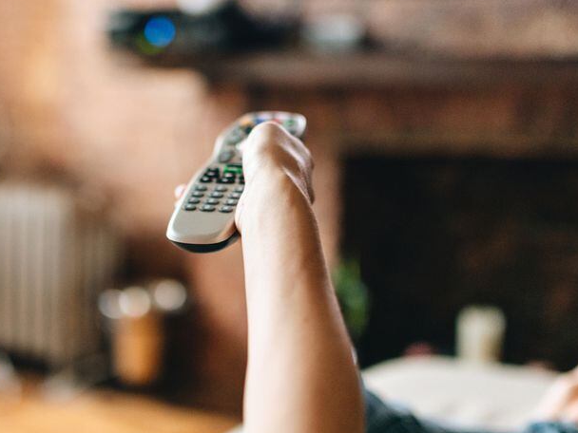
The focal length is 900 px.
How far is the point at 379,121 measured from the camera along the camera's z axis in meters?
2.53

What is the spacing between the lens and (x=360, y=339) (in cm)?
262

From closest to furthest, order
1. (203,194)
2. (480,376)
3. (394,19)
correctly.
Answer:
(203,194) → (480,376) → (394,19)

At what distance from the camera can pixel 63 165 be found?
3.07 m

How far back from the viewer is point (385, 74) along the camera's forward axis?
227 cm

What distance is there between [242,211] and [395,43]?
1.83 metres

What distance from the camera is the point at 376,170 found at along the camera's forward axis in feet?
9.05

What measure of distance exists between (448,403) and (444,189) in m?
1.33

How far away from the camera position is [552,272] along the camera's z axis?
2.63m

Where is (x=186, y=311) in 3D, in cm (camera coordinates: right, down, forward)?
(-33, 31, 286)

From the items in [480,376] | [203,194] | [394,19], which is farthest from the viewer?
[394,19]

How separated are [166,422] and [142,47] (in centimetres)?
107

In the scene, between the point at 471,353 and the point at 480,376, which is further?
the point at 471,353

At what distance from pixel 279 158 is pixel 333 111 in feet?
6.07

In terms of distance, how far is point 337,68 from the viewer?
233cm

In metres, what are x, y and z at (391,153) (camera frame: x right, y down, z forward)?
(0.29, -0.18, 2.60)

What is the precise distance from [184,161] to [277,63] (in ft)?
1.91

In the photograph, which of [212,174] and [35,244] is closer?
[212,174]

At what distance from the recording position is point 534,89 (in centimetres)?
234

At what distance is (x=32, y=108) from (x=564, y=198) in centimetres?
177

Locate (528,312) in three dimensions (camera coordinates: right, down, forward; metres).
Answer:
(0.68, 0.28, 2.67)

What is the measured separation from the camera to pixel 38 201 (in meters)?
2.76

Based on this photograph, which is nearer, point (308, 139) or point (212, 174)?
point (212, 174)
